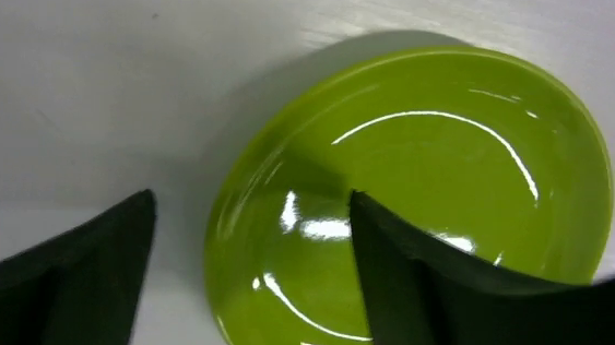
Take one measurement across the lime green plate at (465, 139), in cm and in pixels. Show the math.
Real size ≈ 14.6 cm
Edge pixels: (218, 324), (582, 105)
Size in the image = √((582 − 218)² + (324 − 105)²) = 425 px
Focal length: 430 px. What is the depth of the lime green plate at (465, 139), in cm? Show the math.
Distance = focal length × real size / size in the image = 430 × 14.6 / 425 = 14.8 cm
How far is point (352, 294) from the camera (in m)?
0.169
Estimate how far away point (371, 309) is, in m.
0.121
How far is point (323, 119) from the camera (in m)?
0.136
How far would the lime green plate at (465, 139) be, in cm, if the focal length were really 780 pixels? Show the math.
Distance = focal length × real size / size in the image = 780 × 14.6 / 425 = 26.8 cm
